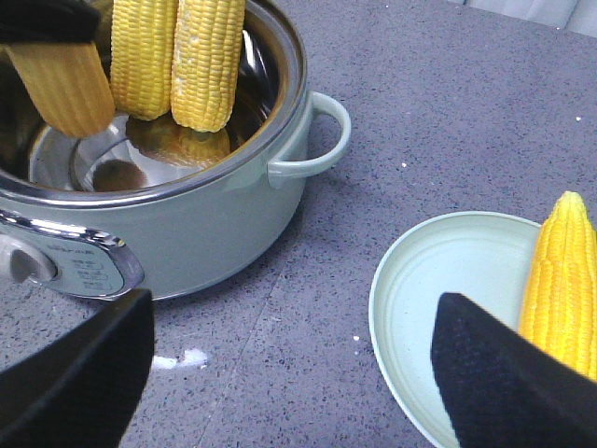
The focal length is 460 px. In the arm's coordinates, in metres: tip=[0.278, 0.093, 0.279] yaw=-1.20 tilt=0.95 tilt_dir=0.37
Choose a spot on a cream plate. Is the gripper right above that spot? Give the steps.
Cream plate: pixel (476, 254)
Going straight down, the gripper lands at: (291, 439)
Offset right in the picture ~ 0.147 m
Offset up in the picture ~ 0.134 m
Picture right, in the arm's axes = (cos(yaw), sin(yaw)) = (cos(-1.20), sin(-1.20)) = (0.362, -0.932)
Picture up, in the arm's axes = (-sin(yaw), cos(yaw)) = (0.932, 0.362)
Move = offset right * picture right + offset up * picture up = 0.147 * (0.362, -0.932) + 0.134 * (0.932, 0.362) = (0.178, -0.088) m
New position = tip + move = (0.278, 0.093) + (0.178, -0.088) = (0.456, 0.005) m
Length of the move = sqrt(0.178**2 + (-0.088)**2) = 0.199 m
Lined up (within 0.02 m)? 0.199 >= 0.02, so no
